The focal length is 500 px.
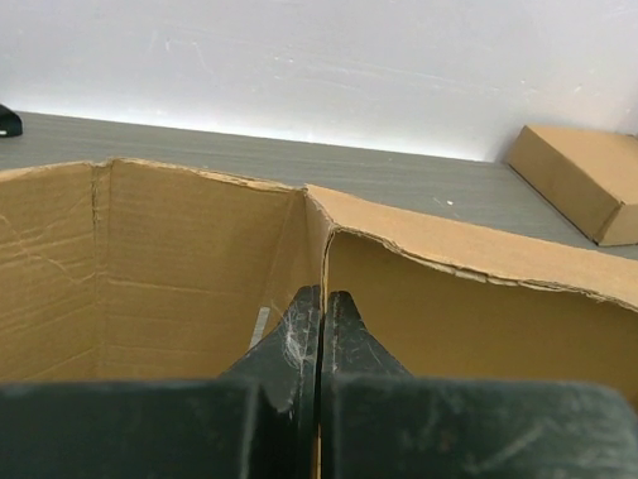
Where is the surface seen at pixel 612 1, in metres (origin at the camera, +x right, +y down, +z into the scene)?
(0.376, -0.305, 0.625)

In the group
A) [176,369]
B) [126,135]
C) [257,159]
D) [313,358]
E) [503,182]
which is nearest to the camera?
[313,358]

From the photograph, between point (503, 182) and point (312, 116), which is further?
point (503, 182)

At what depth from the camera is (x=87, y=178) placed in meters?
0.165

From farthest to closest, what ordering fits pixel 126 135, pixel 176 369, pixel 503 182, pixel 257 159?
pixel 503 182 > pixel 257 159 > pixel 126 135 > pixel 176 369

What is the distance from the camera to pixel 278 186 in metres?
0.173

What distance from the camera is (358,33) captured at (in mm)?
557

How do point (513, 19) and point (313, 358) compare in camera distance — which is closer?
point (313, 358)

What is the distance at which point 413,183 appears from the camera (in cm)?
60.0

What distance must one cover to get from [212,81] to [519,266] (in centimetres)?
47.5

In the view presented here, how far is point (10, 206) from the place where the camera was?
0.516 feet

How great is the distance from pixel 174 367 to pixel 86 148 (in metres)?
0.334

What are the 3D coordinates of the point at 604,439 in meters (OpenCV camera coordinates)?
(0.019, 0.013, 0.032)

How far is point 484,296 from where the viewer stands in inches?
7.24

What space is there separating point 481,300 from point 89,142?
422 mm

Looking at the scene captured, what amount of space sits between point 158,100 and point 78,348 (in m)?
0.408

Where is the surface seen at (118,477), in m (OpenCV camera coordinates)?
(-0.013, 0.015, 0.031)

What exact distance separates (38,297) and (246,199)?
0.270 feet

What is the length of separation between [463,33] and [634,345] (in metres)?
0.493

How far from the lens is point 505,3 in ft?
1.915

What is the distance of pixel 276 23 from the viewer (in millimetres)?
524

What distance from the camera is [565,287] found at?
0.139 metres
